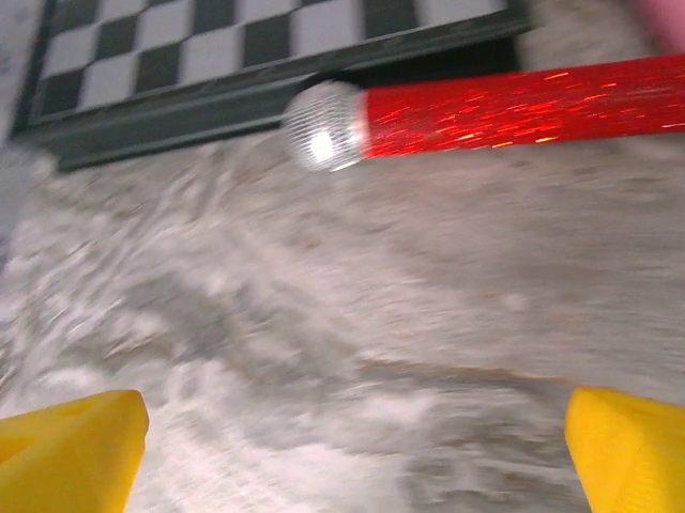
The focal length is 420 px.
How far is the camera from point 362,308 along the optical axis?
0.786ft

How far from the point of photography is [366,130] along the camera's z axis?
0.23 metres

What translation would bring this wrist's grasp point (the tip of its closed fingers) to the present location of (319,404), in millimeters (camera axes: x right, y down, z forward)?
(-17, 45, 135)

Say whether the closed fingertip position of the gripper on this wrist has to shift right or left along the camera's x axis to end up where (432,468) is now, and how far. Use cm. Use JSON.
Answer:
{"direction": "right", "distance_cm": 4.1}

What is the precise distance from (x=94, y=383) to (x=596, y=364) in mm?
291

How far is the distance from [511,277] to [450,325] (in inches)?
1.65

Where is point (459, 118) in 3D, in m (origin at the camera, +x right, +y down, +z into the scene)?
(0.060, -0.074, 0.223)

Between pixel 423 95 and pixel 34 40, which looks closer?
pixel 423 95

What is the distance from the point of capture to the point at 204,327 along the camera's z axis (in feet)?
0.85

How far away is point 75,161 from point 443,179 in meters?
0.28

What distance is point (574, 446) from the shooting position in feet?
0.30

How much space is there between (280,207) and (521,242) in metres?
0.15

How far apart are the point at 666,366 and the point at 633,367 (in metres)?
0.01

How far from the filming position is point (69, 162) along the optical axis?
32.1cm

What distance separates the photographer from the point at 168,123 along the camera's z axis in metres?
0.28

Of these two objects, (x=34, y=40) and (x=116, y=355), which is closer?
(x=116, y=355)

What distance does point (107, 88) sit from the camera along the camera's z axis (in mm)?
292

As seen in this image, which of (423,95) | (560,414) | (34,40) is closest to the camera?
(560,414)

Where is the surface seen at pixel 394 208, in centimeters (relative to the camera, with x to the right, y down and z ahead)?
(2.8, -2.9, 25.5)

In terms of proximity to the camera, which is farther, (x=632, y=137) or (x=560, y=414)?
(x=632, y=137)

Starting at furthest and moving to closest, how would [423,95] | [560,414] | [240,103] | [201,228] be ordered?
[201,228]
[240,103]
[423,95]
[560,414]

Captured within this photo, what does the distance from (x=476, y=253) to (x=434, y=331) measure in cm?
5.0

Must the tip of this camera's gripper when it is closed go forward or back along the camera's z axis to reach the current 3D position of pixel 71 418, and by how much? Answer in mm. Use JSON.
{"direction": "back", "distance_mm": 17}

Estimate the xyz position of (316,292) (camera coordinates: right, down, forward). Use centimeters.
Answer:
(-1.9, 2.1, 24.9)

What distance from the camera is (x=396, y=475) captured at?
0.21 m

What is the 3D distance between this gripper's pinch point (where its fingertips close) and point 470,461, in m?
0.14

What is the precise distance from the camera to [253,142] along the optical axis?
29.5cm
